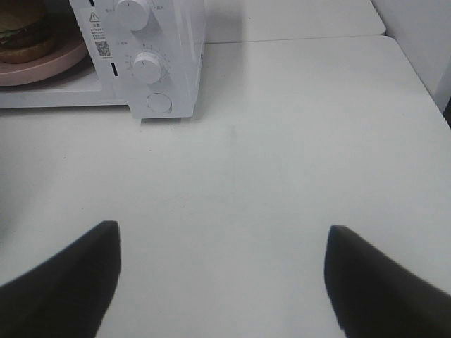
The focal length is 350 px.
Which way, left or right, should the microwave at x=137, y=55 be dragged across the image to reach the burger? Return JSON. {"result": "left"}
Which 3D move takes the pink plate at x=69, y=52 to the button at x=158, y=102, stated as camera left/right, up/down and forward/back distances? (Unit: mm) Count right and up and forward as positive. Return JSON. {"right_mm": 146, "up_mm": -84, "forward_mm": -48}
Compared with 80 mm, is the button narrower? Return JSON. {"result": true}
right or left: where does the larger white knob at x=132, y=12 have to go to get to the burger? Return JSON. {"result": "left"}
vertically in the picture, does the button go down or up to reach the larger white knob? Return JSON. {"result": "up"}
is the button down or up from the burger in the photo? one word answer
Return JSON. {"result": "down"}
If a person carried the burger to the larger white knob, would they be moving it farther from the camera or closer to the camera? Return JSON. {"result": "closer"}
